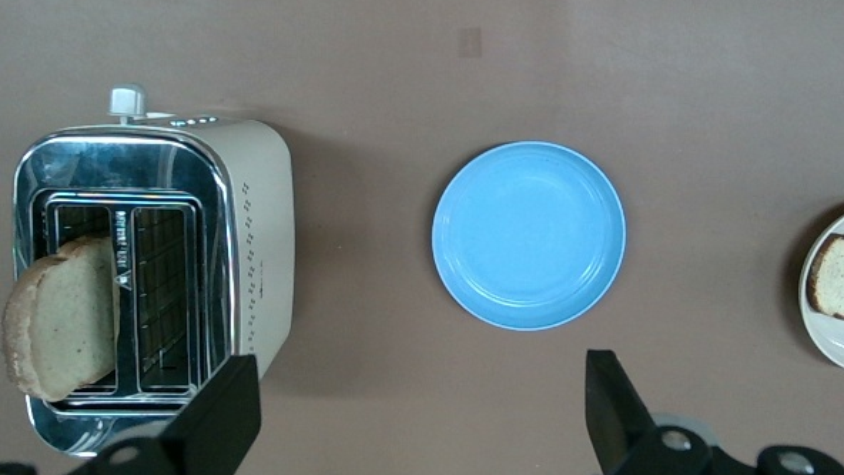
Input: Which of the image's two halves, right or left, should you print if you want the toaster in the print?
Output: left
Input: If a printed copy of the photo were rotated by 180 degrees once, where would the toaster be, left or right?
Output: right
